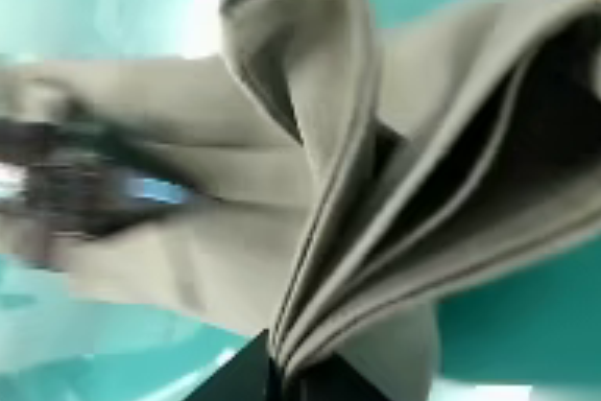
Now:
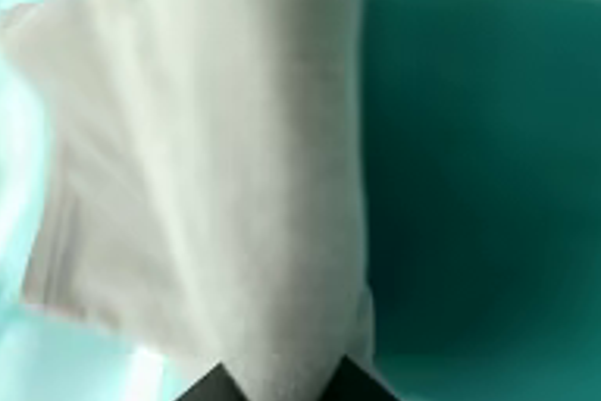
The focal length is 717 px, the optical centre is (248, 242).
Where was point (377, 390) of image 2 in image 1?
on the gripper
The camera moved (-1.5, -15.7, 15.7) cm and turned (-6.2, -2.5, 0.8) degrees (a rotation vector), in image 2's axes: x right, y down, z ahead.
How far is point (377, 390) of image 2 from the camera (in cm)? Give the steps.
Same point in image 1: it moves with the camera, so can't triangulate
Depth by eye ≈ 13.3 cm
